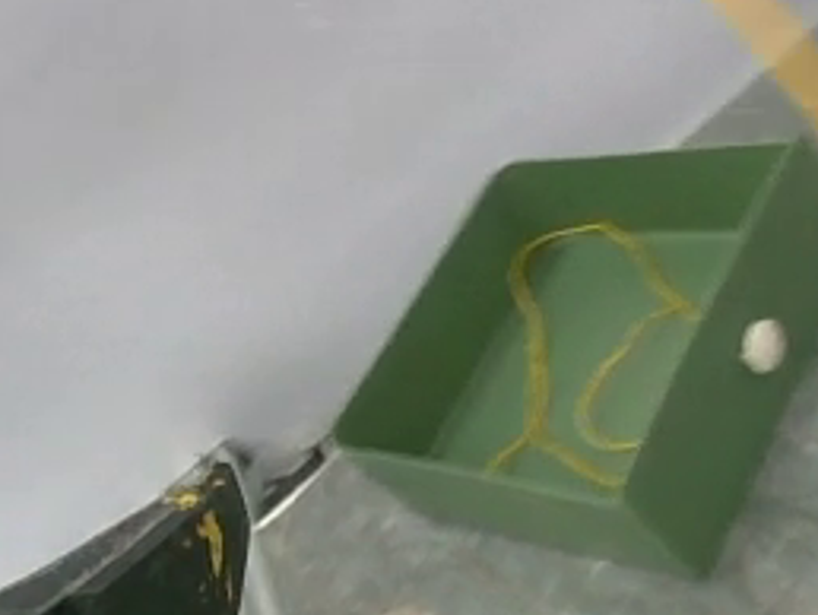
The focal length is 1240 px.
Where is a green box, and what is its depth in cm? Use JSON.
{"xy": [749, 229], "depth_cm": 50.0}
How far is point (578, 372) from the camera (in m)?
0.606
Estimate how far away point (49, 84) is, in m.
0.618
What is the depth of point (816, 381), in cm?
52.4
